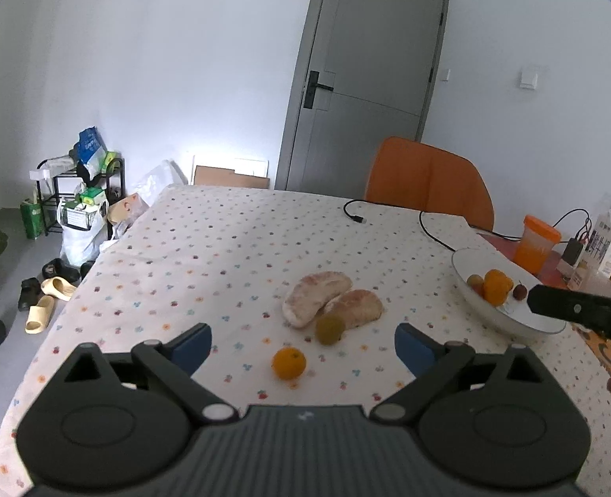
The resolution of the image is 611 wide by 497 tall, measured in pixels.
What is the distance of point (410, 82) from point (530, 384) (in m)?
1.968

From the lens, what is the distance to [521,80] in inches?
34.75

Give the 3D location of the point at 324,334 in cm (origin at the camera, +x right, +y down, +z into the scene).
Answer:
(1.6, 7.5, 25.0)

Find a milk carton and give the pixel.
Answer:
[606,245]

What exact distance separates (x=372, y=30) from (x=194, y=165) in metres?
1.374

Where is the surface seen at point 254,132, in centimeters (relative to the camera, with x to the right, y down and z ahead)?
(-30.0, -69.0, 163.4)

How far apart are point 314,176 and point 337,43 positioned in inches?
33.58

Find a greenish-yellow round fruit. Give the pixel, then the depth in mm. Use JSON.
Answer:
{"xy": [330, 328], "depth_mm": 250}

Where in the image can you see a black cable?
(437, 241)

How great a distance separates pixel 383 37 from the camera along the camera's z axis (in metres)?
1.419

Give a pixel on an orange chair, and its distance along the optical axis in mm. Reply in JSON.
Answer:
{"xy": [426, 182], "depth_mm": 861}

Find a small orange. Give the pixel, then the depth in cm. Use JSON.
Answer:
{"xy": [289, 363], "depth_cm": 20.5}

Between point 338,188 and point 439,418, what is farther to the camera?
point 338,188

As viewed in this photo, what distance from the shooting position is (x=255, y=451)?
4.5cm

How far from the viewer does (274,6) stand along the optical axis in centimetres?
127.1

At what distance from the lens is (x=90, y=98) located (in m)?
1.314

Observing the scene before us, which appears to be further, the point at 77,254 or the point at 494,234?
the point at 77,254

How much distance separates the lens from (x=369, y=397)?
0.207m

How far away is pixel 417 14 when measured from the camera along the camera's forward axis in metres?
1.341

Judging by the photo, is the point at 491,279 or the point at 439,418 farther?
the point at 491,279

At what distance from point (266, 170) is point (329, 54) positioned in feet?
2.680

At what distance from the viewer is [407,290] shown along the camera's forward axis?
13.88 inches
